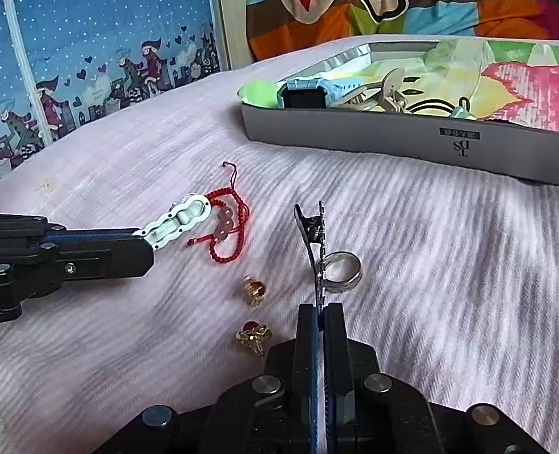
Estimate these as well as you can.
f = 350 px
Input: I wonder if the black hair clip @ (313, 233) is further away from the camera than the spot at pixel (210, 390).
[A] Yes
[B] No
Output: [A]
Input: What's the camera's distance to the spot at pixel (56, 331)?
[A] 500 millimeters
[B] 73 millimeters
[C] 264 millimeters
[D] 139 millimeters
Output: [D]
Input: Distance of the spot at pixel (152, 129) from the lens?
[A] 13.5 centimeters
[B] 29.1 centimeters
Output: [B]
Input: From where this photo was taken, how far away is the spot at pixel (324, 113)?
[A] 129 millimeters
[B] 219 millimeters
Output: [B]
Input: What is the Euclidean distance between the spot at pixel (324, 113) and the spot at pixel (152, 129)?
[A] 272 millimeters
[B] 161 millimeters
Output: [B]
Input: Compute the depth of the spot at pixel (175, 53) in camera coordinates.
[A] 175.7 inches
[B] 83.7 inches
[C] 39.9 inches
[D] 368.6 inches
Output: [C]
